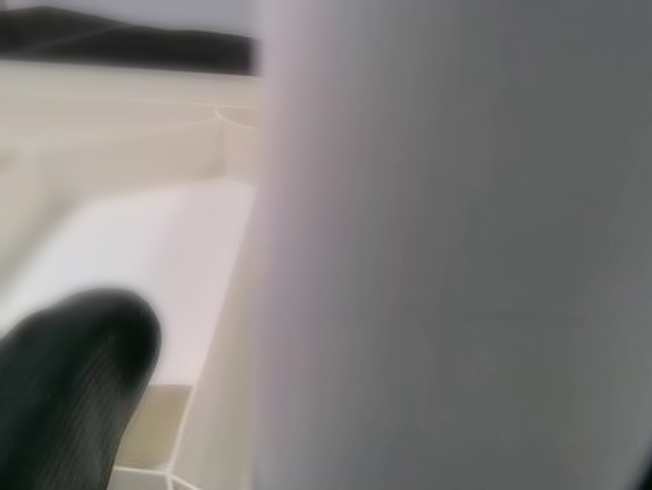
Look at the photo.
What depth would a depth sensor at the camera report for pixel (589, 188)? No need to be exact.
2 in.
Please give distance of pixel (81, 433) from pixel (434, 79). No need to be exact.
2 in.
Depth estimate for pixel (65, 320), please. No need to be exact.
3 in.
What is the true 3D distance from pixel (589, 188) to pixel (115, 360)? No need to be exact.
2 in.
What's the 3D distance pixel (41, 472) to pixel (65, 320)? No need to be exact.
1 in.
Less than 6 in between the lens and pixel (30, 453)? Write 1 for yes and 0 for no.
1
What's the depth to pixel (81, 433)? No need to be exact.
3 in.
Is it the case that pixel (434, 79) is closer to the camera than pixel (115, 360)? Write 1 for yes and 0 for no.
1
